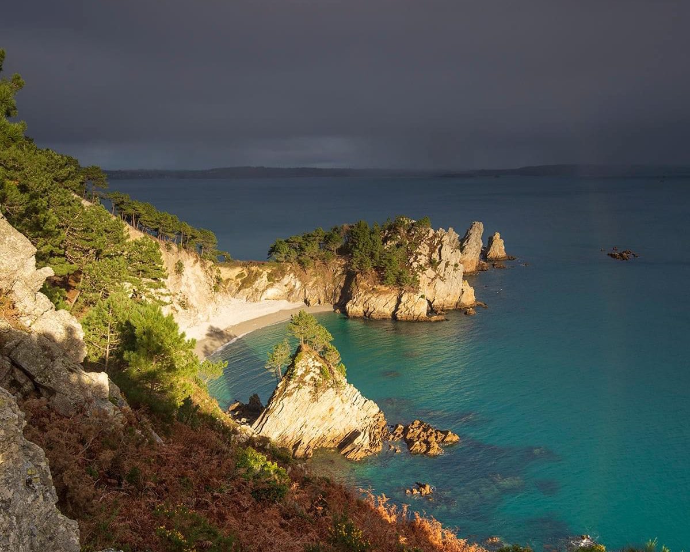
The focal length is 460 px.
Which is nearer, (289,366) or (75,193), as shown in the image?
(289,366)

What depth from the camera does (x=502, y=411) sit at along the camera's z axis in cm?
5347

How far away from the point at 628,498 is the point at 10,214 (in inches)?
2104

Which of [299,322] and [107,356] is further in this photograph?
[299,322]

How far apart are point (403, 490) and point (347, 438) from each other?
9.64 meters

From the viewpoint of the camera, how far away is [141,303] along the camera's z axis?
147ft

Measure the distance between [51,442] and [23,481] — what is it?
285 inches

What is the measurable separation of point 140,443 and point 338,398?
30.5 metres

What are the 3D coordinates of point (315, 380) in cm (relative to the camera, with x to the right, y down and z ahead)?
(-304, 1083, 4797)

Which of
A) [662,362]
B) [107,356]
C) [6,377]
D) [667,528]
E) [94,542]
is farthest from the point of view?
[662,362]

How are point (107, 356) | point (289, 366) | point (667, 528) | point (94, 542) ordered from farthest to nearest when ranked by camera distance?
point (289, 366)
point (667, 528)
point (107, 356)
point (94, 542)

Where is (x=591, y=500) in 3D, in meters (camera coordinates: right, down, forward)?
(21.05, 19.16, 39.53)

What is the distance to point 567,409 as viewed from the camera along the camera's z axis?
176 ft

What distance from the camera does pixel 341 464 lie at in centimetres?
4588

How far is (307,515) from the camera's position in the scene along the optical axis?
21.5 metres

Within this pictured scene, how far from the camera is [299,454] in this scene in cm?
4741

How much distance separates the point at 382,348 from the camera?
74.9 meters

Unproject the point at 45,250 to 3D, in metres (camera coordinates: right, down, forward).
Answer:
(-23.98, -2.05, 37.06)

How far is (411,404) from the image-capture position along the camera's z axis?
56.3m

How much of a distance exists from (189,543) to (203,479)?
5.89 m

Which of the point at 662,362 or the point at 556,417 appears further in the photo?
the point at 662,362

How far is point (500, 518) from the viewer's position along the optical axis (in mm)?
37438

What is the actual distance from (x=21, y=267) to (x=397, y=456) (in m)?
36.8
